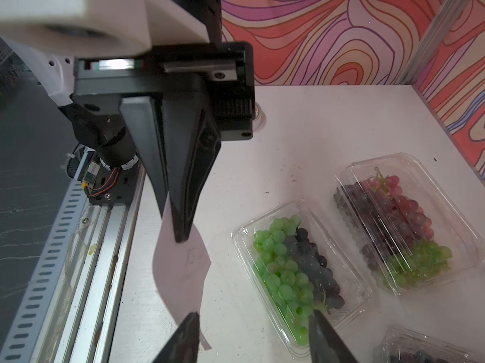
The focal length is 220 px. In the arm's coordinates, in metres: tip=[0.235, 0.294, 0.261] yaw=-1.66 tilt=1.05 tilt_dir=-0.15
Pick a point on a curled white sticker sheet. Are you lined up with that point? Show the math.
Curled white sticker sheet: pixel (182, 262)
Spot straight below the gripper: (236, 344)
Offset right in the image ≈ -0.044 m
Offset up in the image ≈ 0.034 m
Image right, in the arm's axes = (cos(yaw), sin(yaw)) = (cos(-1.66), sin(-1.66)) = (-0.089, -0.996)
Image up, in the arm's axes = (-sin(yaw), cos(yaw)) = (0.996, -0.089)
Move = offset right × image right + offset up × image up = -0.044 × (-0.089, -0.996) + 0.034 × (0.996, -0.089) = (0.038, 0.041) m
Target = tip + move = (0.235, 0.294) + (0.038, 0.041) = (0.273, 0.335) m
Distance to move = √(0.038² + 0.041²) = 0.056 m
Lined up (within 0.02 m)? 0.056 ≥ 0.02, so no
